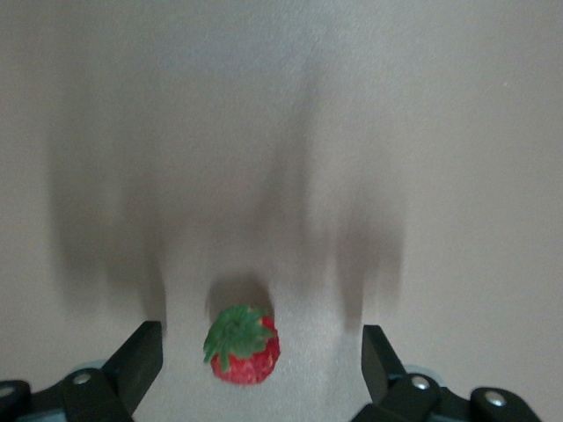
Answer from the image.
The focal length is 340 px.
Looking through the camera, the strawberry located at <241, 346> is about 0.13 m away.
